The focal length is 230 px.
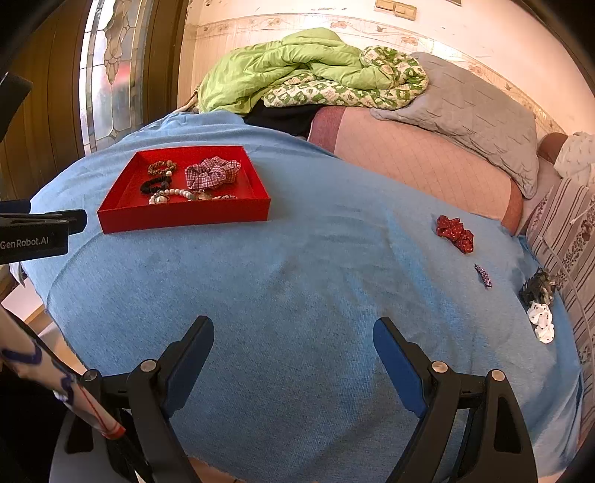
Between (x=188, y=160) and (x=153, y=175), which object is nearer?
(x=153, y=175)

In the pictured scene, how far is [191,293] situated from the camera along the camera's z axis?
0.200m

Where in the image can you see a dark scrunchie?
(537, 288)

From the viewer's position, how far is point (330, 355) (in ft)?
0.579

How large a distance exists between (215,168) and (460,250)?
468mm

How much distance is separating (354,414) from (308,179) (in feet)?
1.371

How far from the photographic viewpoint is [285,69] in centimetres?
60.7

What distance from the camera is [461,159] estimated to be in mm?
524

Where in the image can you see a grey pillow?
(476, 111)

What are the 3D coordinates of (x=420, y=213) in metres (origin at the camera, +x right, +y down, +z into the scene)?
(0.276, -0.092, 0.435)

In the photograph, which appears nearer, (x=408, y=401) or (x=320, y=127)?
(x=408, y=401)

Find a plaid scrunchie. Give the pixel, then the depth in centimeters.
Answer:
(211, 172), 34.0 centimeters

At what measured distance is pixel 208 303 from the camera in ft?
0.642

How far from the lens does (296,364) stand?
0.167 metres

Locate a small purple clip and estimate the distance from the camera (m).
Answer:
(483, 276), 0.300 m

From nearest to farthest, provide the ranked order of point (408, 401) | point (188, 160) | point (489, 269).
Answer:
point (408, 401) → point (489, 269) → point (188, 160)

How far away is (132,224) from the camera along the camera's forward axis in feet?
0.782

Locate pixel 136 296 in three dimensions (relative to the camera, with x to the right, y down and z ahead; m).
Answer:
(-0.153, 0.039, 0.182)

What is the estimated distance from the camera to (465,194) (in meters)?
0.551

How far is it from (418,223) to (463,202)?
0.354m

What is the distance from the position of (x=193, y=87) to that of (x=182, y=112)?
521 mm

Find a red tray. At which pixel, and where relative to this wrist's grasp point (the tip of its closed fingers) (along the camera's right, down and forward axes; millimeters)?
(186, 219), offset (-138, -84, 138)

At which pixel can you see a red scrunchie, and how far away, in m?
(456,232), 0.348 m
